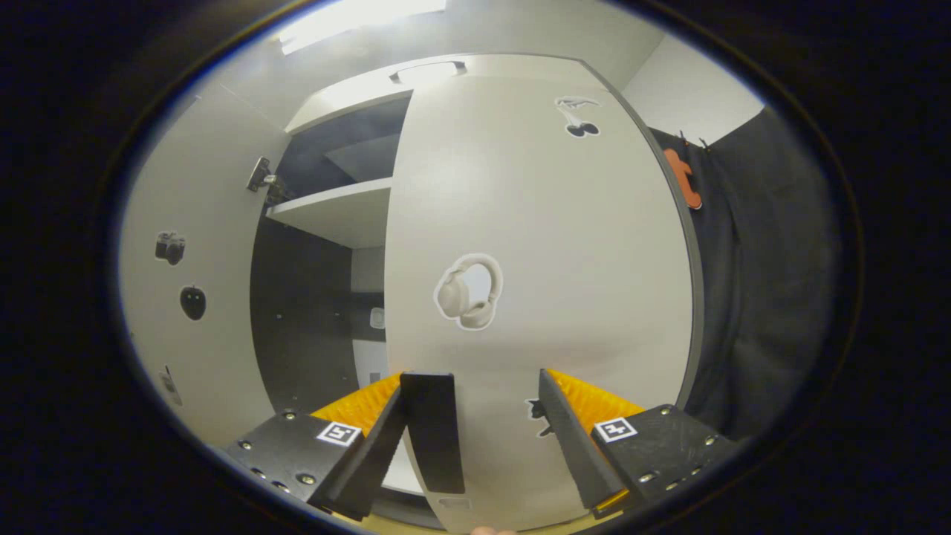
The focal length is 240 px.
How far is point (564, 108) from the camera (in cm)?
18.1
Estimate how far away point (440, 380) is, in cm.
12.7
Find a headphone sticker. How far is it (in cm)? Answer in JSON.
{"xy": [473, 314], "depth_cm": 15.4}
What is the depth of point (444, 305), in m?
0.16
